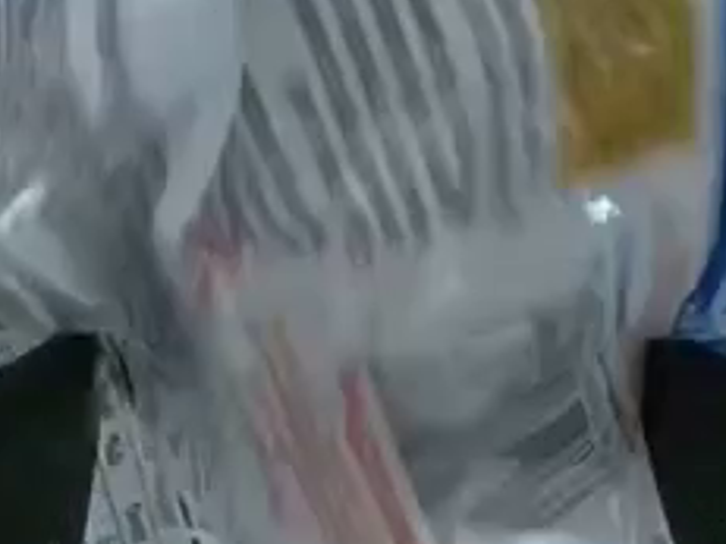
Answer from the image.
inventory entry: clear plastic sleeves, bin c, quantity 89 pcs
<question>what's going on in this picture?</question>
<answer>it's a blurry close-up of shiny, see-through plastic wrapping with pale striped stuff showing through, a yellowish patch at the upper right and dark shapes at both lower sides.</answer>
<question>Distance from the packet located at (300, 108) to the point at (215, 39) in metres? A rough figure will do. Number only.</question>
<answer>0.01</answer>
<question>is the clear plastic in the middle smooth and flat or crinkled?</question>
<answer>it's crinkled.</answer>
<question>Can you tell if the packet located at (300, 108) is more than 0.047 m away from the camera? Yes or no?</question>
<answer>Yes</answer>
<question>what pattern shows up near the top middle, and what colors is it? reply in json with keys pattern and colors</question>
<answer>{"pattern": "stripes", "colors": ["gray", "white"]}</answer>
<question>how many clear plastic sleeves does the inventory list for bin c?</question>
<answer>the inventory lists 89 pcs.</answer>
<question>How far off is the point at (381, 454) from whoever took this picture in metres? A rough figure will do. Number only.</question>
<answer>0.11</answer>
